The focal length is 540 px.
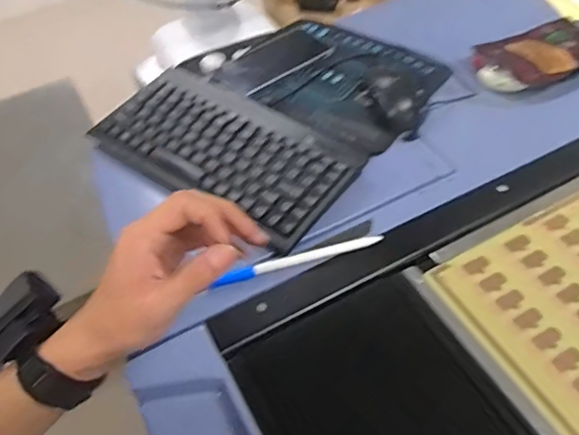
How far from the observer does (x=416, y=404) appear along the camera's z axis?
0.418m

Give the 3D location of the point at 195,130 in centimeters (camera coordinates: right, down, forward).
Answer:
(-10.5, -9.7, 60.3)

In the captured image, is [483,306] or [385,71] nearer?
[483,306]

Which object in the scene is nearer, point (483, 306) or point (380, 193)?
point (483, 306)

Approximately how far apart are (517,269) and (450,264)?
6.0cm

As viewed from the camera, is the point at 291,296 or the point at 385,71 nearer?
the point at 291,296

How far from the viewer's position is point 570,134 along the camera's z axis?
0.606 metres

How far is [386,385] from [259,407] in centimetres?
10.4

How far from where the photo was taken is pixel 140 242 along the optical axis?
34.6 cm

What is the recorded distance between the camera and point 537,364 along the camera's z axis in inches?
17.20

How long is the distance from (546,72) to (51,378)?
637mm

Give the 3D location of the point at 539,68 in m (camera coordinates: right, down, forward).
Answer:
(0.313, -0.186, 0.675)

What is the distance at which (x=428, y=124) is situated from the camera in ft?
2.049

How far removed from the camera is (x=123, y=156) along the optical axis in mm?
609

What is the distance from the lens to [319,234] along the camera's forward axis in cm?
52.3

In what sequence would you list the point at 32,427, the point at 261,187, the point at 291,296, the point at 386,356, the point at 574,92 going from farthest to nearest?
the point at 574,92 → the point at 261,187 → the point at 291,296 → the point at 386,356 → the point at 32,427

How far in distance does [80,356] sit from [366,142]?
1.259 feet

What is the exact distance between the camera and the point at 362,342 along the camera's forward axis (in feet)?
1.475

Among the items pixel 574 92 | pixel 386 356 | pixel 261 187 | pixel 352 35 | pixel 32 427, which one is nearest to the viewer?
pixel 32 427

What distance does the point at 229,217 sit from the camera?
0.360 metres

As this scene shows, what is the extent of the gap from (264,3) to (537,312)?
1.051 m

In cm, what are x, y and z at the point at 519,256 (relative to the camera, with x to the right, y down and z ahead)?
(21.5, 3.6, 50.5)

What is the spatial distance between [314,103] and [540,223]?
0.292 metres
